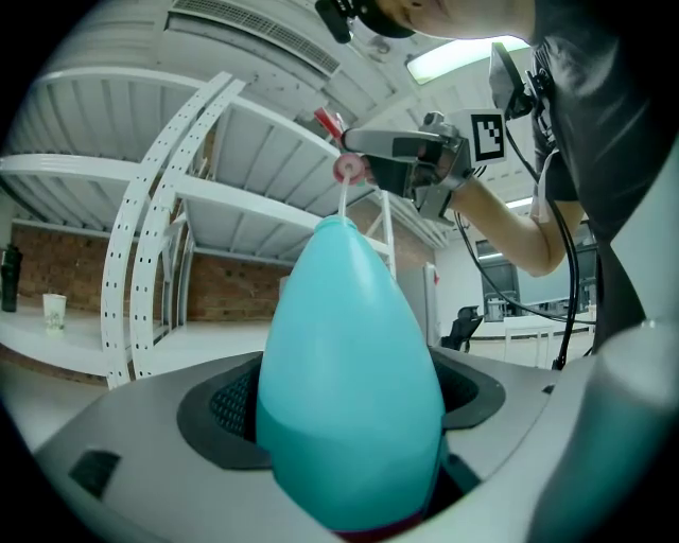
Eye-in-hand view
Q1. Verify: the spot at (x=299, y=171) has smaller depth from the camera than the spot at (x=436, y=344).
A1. Yes.

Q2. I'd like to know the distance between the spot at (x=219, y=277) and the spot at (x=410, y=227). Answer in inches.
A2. ~120.3 inches.

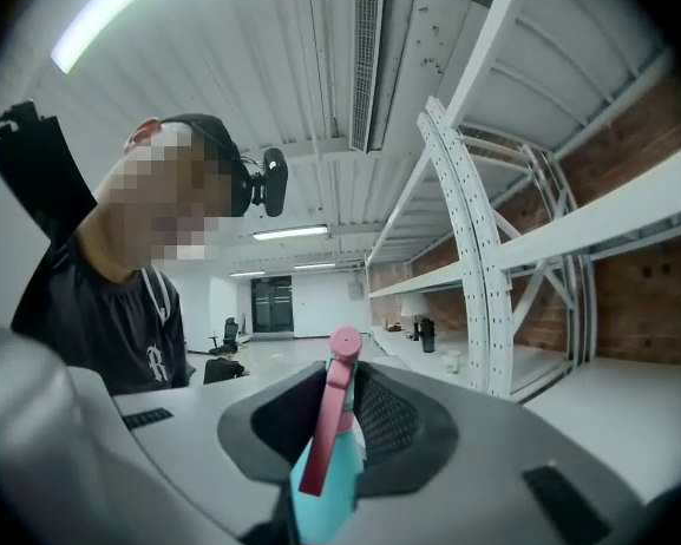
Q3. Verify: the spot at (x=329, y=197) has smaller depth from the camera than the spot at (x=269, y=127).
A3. No.

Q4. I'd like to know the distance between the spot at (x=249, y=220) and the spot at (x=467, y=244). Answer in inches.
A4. ~135.3 inches.

